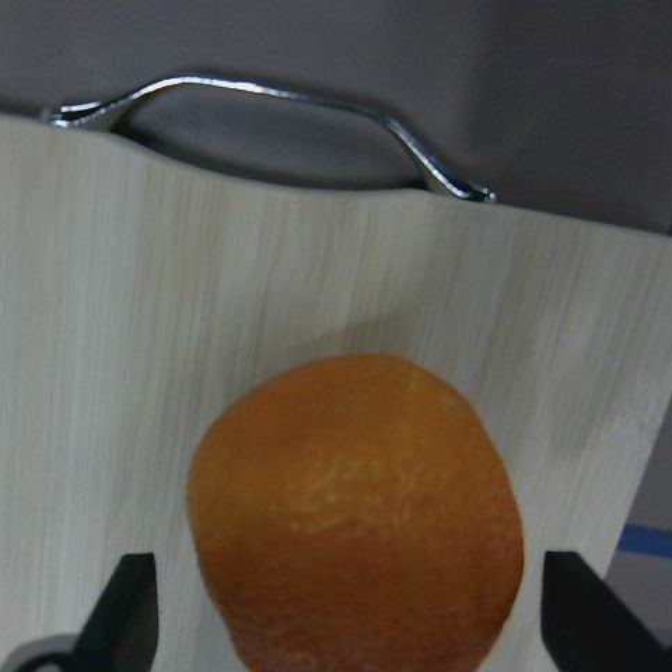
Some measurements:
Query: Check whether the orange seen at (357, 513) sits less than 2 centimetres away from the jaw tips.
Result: Nope.
